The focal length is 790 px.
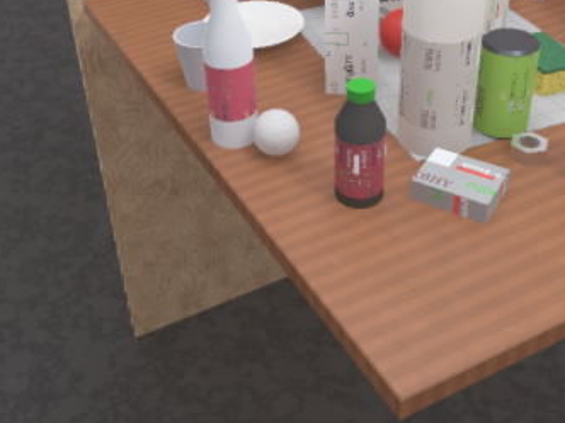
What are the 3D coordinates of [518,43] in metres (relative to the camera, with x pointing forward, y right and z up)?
(0.919, 0.271, 0.195)

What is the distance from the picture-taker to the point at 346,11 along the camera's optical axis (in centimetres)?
99.4

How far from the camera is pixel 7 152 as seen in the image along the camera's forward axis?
8.628 ft

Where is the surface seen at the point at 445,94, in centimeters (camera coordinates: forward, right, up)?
(90.1, 18.3, 13.3)

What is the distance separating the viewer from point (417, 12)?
85.1cm

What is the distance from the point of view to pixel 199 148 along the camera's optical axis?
3.270ft

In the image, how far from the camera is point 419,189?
0.890 metres

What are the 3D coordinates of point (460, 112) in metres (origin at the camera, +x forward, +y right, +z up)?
(0.923, 0.204, 0.115)

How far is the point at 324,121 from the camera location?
103.0 centimetres

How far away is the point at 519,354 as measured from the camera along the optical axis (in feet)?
2.500

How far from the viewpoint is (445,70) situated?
0.881 meters

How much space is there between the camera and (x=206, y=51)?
2.996 ft
